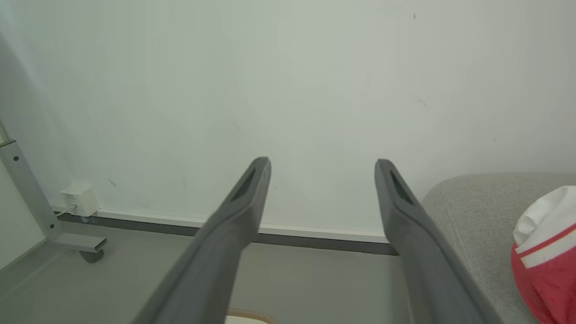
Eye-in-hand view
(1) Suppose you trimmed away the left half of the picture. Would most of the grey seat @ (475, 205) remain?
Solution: Yes.
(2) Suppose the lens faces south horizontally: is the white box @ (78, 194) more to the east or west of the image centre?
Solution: East.
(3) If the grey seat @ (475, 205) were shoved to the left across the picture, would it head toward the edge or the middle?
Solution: The middle.
